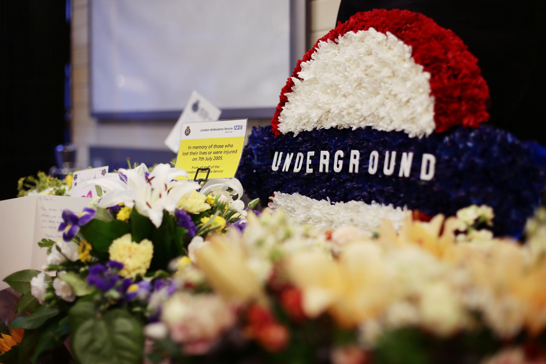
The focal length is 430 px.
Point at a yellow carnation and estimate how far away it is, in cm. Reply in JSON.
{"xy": [131, 255], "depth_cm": 55.4}
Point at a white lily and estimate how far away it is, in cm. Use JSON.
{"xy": [146, 190], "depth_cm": 60.2}
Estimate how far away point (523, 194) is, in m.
0.510
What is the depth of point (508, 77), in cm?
64.7
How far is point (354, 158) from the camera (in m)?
0.672
